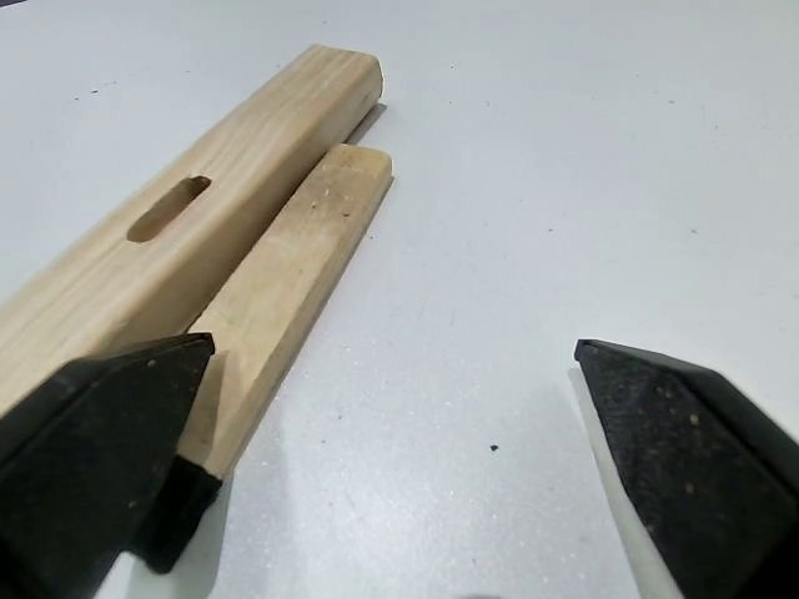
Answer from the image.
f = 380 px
is the short crossbar over 1.7 in wide
(a) No
(b) Yes
-> (a)
Tell me the distance between the camera and the short crossbar.
(a) 4.4 in
(b) 2.2 in
-> (a)
